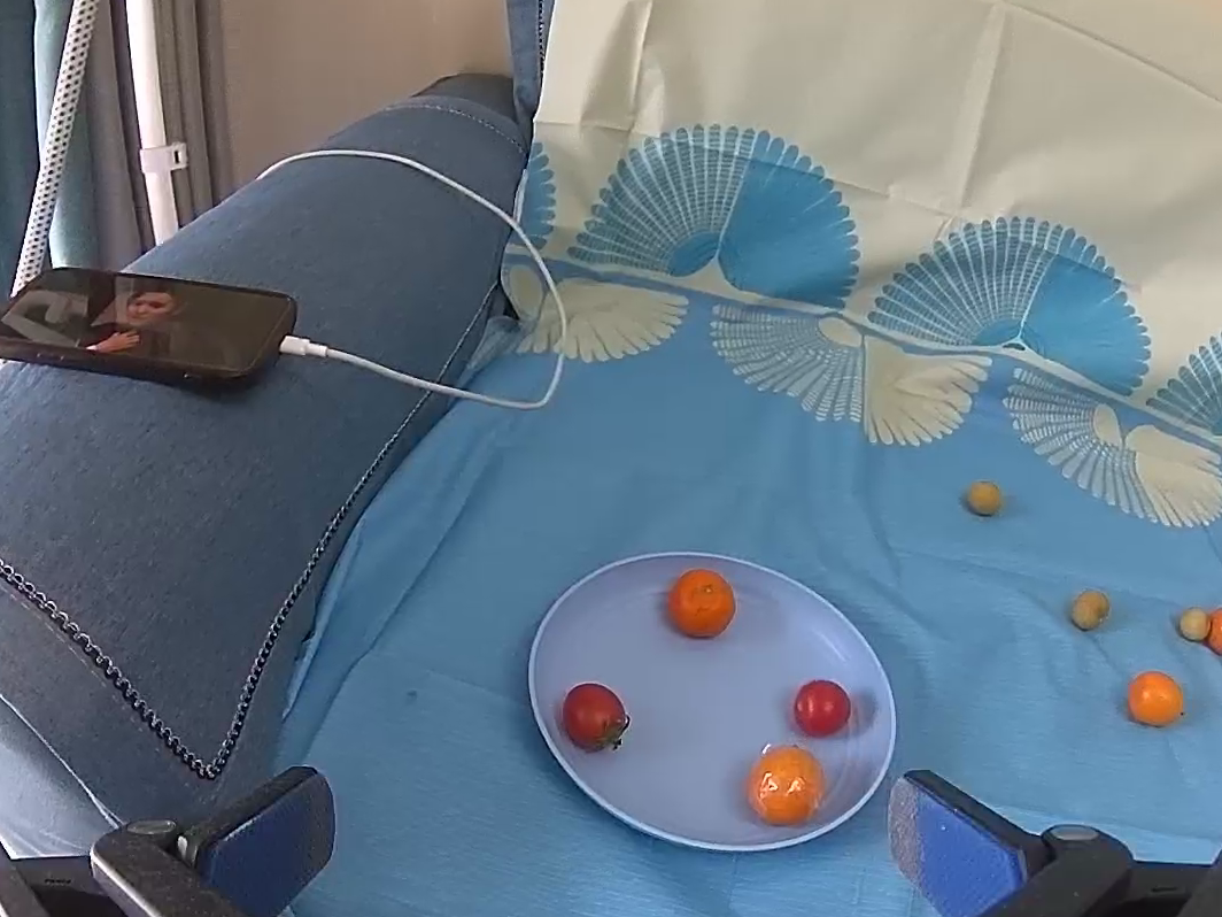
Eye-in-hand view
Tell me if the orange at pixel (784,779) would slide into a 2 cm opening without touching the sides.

no

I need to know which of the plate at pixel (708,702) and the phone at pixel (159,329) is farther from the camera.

the plate

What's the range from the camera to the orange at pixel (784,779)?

38.9 cm

